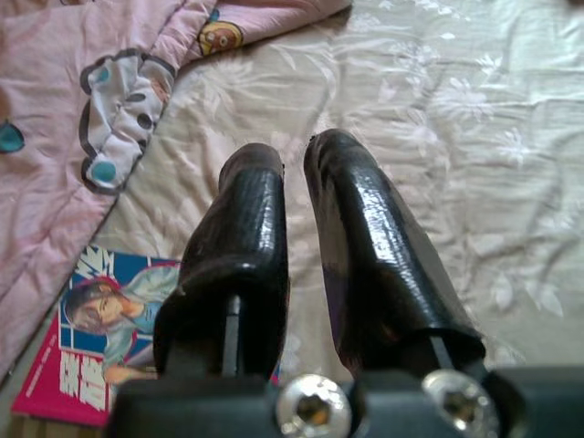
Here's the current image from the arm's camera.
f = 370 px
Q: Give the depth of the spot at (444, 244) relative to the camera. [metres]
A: ~0.396 metres
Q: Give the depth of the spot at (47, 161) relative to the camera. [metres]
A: ~0.403 metres
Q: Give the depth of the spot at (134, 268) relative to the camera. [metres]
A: ~0.359 metres
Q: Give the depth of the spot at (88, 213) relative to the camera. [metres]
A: ~0.382 metres
